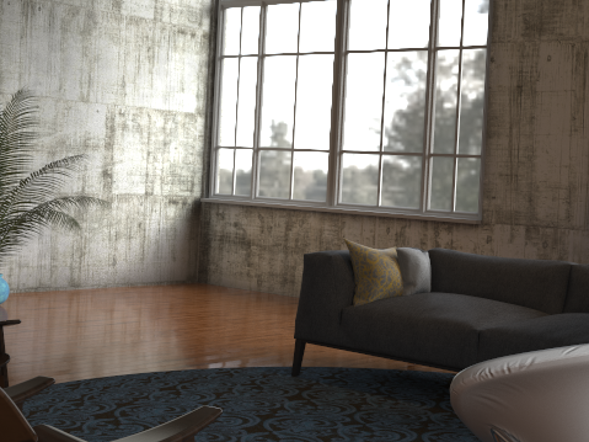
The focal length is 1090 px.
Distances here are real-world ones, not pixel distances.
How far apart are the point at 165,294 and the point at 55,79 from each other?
2.44m

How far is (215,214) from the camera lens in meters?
12.5

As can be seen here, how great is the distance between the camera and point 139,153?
39.4ft

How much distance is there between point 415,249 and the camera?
298 inches

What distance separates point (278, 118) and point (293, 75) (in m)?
0.50

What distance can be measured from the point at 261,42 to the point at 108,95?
5.81 ft

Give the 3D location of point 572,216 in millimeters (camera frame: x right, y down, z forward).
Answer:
(2442, -41, 9423)

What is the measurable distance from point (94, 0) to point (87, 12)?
6.0 inches

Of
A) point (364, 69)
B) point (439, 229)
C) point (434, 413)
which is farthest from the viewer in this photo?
point (364, 69)

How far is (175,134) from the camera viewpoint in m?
12.4

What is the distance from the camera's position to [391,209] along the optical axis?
10870 mm

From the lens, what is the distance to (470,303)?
6.62 meters

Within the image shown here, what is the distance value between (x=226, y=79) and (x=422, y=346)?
22.1 feet

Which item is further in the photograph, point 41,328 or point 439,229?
point 439,229

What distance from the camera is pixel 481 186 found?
10.1 m

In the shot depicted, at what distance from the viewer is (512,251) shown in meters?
9.85

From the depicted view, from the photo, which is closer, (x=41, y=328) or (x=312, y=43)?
(x=41, y=328)

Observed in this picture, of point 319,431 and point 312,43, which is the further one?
point 312,43

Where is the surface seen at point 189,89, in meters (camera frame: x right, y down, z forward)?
(-1.18, -1.49, 12.46)

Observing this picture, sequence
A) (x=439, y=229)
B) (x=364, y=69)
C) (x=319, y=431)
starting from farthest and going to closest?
(x=364, y=69)
(x=439, y=229)
(x=319, y=431)

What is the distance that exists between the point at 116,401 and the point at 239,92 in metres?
6.66

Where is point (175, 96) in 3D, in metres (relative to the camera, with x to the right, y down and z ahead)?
(-1.33, -1.39, 12.31)

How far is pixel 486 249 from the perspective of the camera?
10.0 meters
